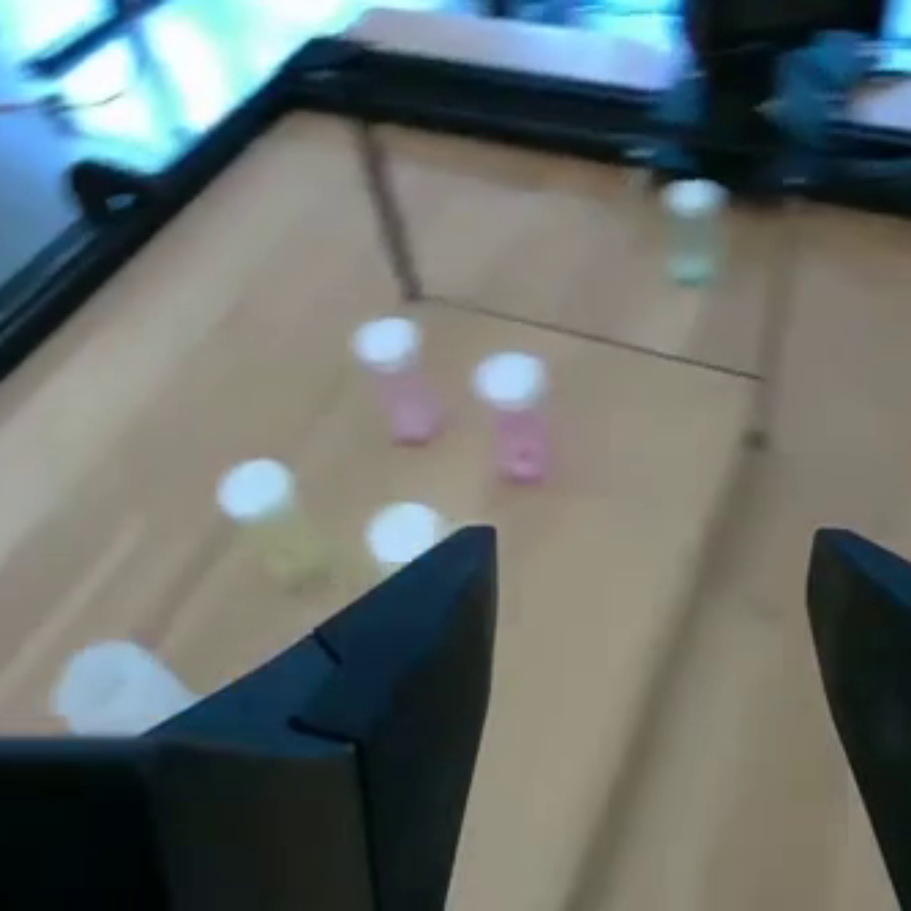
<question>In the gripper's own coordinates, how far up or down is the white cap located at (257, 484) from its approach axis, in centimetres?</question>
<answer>down by 8.1 cm</answer>
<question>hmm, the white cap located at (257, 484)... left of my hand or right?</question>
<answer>left</answer>
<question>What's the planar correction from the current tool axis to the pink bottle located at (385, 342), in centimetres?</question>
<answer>left by 9.2 cm / down by 4.1 cm</answer>
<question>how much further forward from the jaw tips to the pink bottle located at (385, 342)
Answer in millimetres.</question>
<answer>276 mm</answer>
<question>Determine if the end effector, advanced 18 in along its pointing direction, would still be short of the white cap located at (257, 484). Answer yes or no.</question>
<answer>no</answer>
